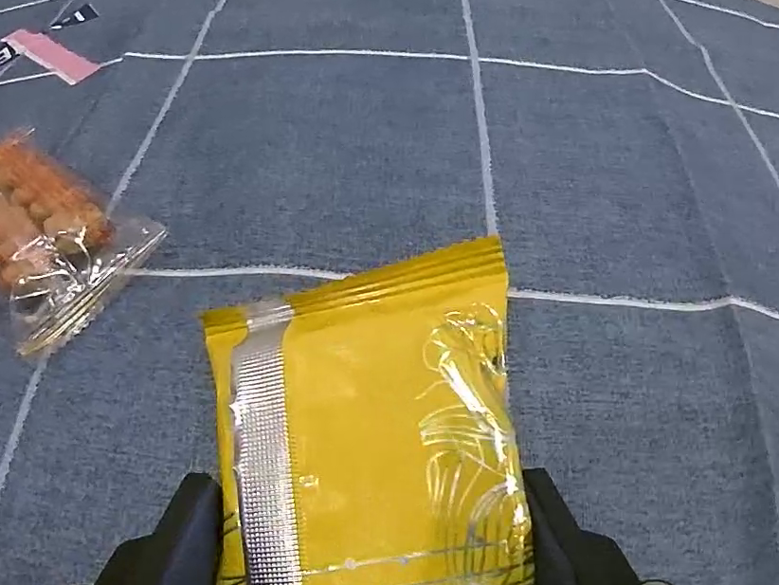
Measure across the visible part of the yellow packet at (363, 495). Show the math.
Real size ≈ 5.7 cm
Edges: (224, 514), (520, 474)
Apparent size = √((520 - 224)² + (514 - 474)²) = 299 px
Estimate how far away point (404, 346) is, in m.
0.12
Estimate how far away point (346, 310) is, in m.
0.12
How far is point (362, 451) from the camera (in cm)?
10.9
